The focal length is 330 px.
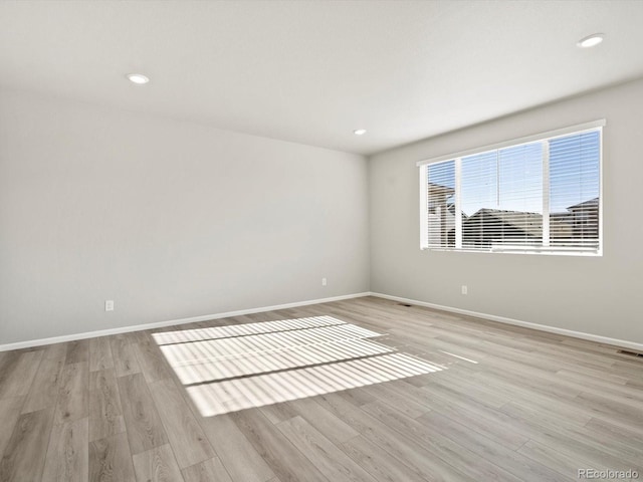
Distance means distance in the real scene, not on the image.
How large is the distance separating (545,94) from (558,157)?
29.2 inches

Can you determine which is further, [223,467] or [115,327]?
[115,327]

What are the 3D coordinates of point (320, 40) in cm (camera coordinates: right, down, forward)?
(0, -151, 247)

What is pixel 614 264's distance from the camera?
10.7ft

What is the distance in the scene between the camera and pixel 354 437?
1.81 metres

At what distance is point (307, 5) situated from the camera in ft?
6.88

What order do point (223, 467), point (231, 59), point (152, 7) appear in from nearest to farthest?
point (223, 467) → point (152, 7) → point (231, 59)

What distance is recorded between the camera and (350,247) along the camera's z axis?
5.84m

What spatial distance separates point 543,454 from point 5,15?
4.16 m

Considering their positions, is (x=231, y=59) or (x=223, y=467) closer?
(x=223, y=467)

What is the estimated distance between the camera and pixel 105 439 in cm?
180

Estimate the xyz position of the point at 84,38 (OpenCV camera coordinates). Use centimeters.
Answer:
(-175, -150, 243)

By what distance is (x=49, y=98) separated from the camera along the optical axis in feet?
11.2

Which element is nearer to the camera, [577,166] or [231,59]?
[231,59]

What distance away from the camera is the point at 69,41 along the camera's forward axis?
247 cm

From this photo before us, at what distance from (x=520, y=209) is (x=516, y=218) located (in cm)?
12

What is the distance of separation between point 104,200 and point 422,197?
14.2 feet

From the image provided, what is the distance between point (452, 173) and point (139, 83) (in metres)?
4.09

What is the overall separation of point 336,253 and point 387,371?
3.09 meters

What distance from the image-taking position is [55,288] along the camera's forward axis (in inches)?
136

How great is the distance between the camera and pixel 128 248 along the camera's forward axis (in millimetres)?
3826

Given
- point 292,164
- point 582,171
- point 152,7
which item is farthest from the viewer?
point 292,164

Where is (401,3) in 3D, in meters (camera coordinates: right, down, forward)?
(0.51, -1.51, 2.08)
